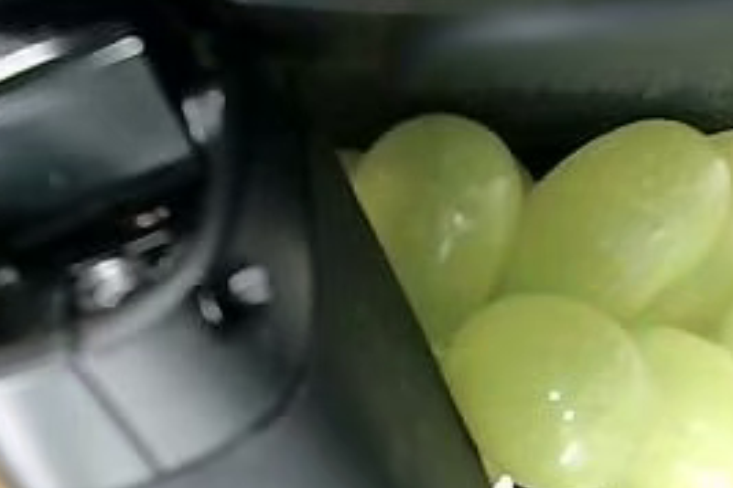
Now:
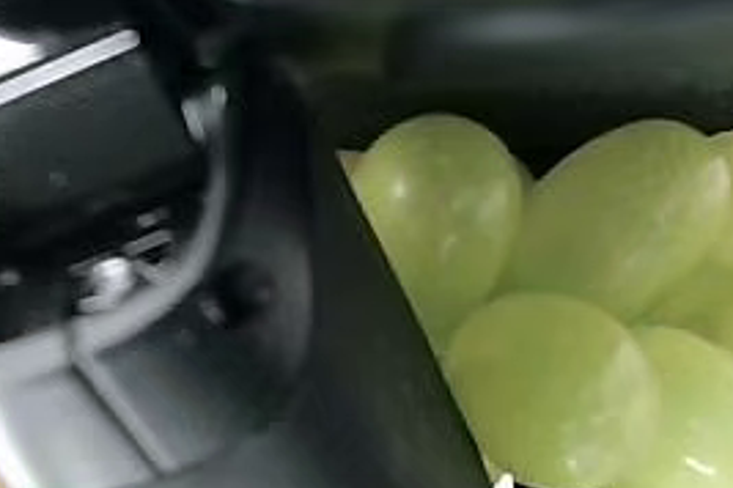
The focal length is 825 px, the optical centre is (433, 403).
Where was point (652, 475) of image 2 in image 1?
moved
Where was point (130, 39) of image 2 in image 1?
on the gripper
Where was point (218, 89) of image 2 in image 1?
on the gripper
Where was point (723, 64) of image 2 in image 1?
on the gripper
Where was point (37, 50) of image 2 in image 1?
moved
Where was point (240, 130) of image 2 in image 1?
on the gripper
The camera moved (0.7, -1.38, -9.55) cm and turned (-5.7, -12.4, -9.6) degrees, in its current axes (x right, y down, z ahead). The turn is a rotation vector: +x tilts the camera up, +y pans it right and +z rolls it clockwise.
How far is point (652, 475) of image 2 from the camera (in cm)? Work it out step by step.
Match in image 1: it moved, so can't triangulate
Depth by eye: about 8.5 cm
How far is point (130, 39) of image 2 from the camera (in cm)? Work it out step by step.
Match in image 1: it moves with the camera, so can't triangulate
Depth by eye: about 4.5 cm
